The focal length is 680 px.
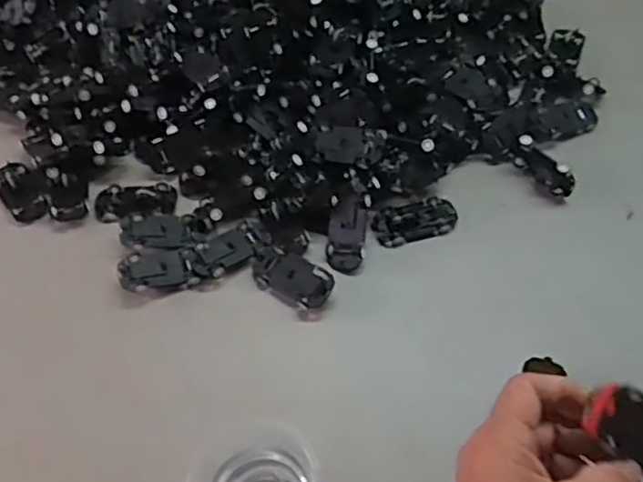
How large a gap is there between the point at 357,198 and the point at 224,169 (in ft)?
0.382

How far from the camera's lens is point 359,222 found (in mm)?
515

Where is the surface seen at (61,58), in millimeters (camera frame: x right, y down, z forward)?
(-243, -171, 632)

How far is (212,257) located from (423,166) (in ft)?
0.611

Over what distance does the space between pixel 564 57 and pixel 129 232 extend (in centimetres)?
44.1

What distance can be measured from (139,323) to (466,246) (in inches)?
10.22

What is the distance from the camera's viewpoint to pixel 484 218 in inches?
21.76

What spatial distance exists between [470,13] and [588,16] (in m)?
0.192

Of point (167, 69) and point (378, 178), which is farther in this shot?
point (167, 69)

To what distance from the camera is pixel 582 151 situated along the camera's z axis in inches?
23.41

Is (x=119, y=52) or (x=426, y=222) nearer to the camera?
(x=426, y=222)

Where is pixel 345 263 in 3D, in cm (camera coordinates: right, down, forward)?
(1.8, 1.7, 51.5)

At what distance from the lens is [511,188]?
1.868 feet

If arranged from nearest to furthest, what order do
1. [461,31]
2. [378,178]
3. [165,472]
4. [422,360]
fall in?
[165,472] < [422,360] < [378,178] < [461,31]

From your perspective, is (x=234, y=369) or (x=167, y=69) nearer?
(x=234, y=369)

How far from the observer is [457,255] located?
1.754 feet

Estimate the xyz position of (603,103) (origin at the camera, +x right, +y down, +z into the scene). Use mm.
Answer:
(261, -128, 625)

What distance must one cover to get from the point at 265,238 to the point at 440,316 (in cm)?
14.6

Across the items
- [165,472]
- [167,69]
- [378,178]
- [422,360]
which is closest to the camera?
[165,472]

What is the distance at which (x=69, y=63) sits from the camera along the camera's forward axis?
2.062 feet

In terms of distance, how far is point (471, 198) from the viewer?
21.95 inches

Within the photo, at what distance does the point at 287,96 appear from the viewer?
57.4 cm

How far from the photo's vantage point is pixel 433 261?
52.9cm
